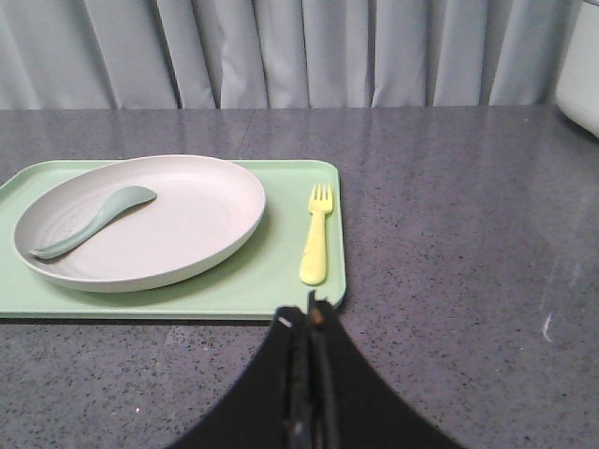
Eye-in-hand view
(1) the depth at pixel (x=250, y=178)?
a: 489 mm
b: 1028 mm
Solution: a
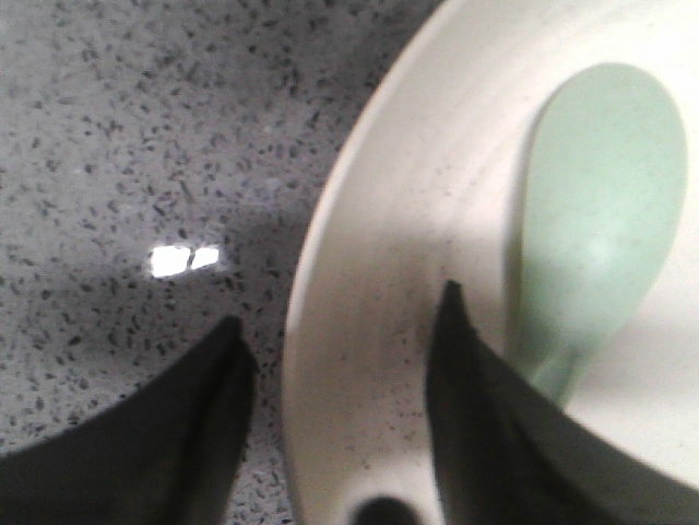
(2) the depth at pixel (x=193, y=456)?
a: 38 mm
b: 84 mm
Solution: b
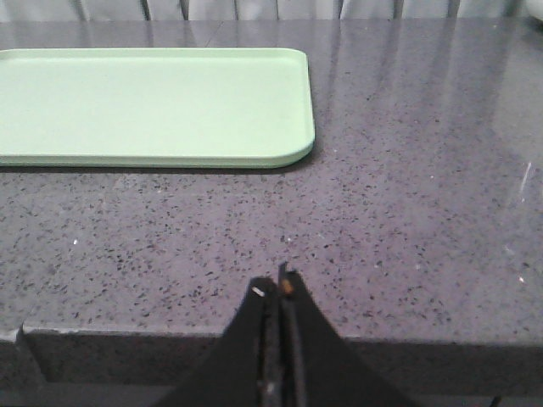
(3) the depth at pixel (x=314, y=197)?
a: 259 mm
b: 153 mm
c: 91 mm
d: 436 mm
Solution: a
